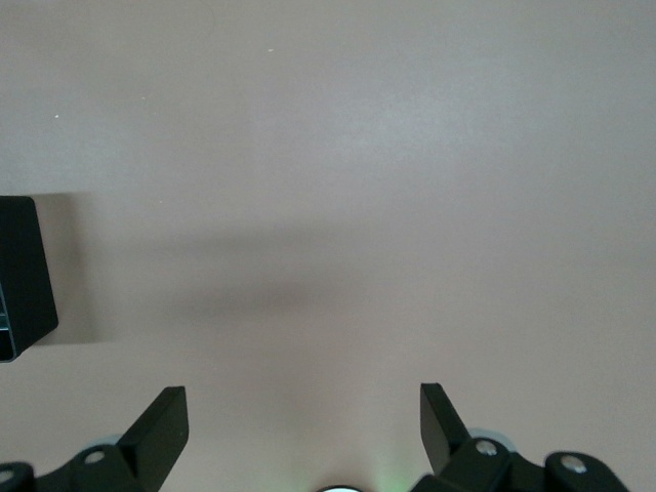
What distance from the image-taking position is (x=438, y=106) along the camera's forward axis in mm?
577

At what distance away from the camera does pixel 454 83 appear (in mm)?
571

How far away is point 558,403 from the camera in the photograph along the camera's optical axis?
0.662 m

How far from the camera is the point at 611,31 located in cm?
54.8

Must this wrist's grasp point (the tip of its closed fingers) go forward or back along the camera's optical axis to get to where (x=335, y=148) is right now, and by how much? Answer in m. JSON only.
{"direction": "forward", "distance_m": 0.432}

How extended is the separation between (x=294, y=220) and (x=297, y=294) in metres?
0.120

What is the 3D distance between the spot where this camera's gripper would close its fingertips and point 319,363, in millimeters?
521

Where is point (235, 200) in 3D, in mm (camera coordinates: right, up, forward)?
(-148, 74, 618)

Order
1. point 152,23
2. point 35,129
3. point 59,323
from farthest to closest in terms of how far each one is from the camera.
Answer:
point 59,323, point 35,129, point 152,23

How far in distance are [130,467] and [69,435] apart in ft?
2.584

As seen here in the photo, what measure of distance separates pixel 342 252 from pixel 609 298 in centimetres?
42.9

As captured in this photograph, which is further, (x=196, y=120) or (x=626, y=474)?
(x=626, y=474)

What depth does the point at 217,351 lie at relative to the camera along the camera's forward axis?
2.199 feet

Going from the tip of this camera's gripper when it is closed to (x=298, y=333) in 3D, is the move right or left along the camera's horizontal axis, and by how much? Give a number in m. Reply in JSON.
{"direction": "left", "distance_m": 0.042}

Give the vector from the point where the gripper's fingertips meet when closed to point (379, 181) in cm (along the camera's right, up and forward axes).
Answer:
(8.5, 15.9, 43.9)

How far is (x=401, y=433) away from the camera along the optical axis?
686 millimetres

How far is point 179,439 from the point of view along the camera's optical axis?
14.2cm

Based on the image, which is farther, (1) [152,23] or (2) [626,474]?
(2) [626,474]

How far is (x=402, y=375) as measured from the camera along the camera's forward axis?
2.179 ft

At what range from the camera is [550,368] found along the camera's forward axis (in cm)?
65.0

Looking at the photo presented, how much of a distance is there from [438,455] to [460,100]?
551 millimetres

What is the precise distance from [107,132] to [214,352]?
38.9cm

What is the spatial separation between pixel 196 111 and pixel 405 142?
317mm

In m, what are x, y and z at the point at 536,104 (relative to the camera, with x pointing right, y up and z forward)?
(0.299, 0.209, 0.571)

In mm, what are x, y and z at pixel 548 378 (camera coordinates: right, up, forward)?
(363, -218, 654)

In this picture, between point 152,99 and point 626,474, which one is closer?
point 152,99

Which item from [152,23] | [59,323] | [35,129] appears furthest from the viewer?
[59,323]
